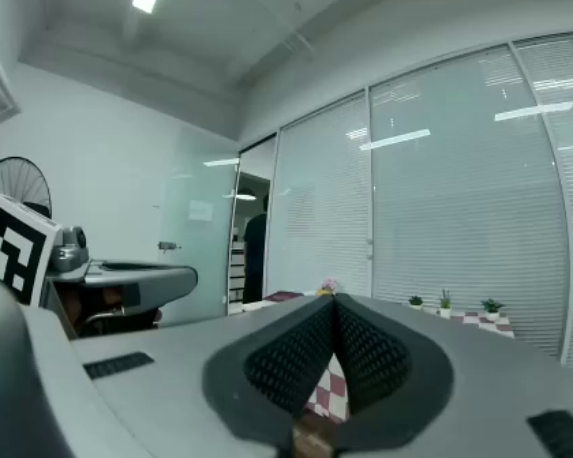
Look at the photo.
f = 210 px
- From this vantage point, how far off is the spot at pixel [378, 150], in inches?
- Approximately 48.0 in.
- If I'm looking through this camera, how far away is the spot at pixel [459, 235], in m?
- Depth: 0.828 m.
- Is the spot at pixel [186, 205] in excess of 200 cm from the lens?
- Yes.
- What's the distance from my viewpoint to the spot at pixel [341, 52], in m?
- Estimated at 1.513 m.
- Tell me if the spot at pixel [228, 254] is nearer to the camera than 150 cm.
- No.
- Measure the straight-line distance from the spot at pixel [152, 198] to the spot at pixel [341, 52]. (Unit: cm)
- ~246.8 cm
